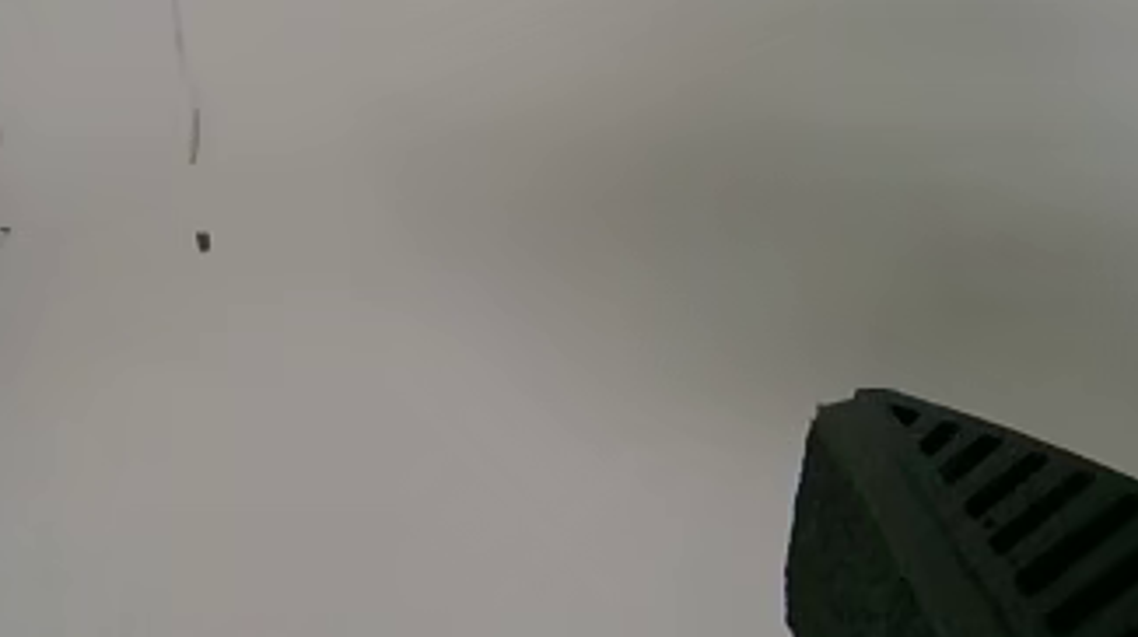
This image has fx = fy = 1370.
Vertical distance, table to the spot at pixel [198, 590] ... 0.0 in.
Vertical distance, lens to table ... 14.6 in.
